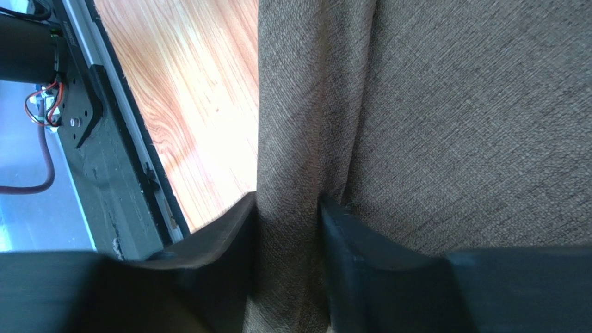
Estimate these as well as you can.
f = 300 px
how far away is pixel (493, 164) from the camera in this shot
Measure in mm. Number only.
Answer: 113
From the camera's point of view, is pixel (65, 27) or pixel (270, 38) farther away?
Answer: pixel (65, 27)
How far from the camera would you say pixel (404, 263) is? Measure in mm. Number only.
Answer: 66
